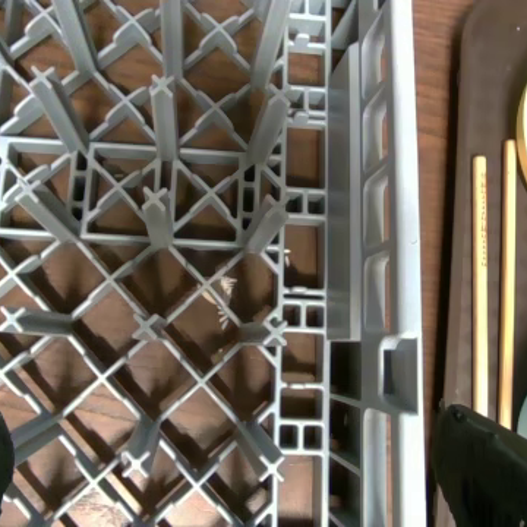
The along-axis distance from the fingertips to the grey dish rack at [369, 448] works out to 8.7 cm.
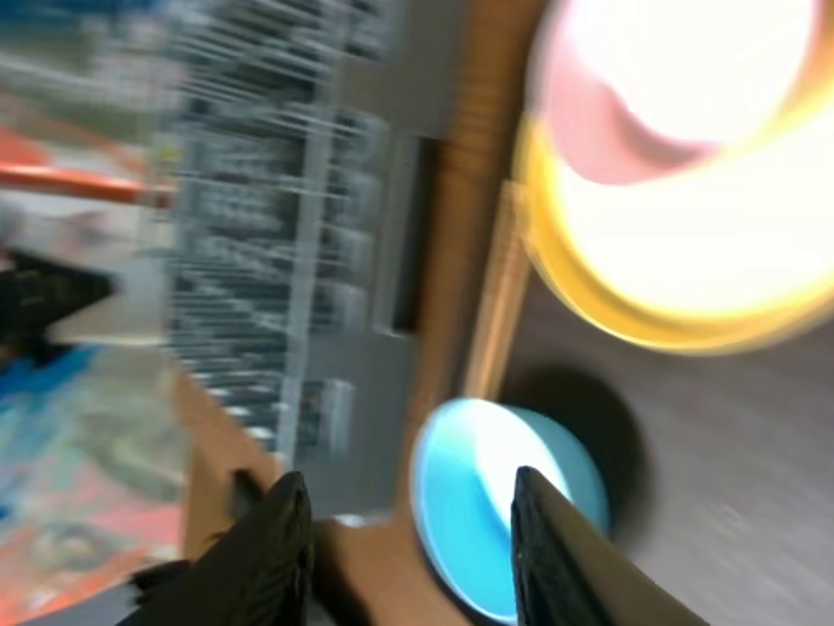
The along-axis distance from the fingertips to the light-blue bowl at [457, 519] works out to 20.2 cm.
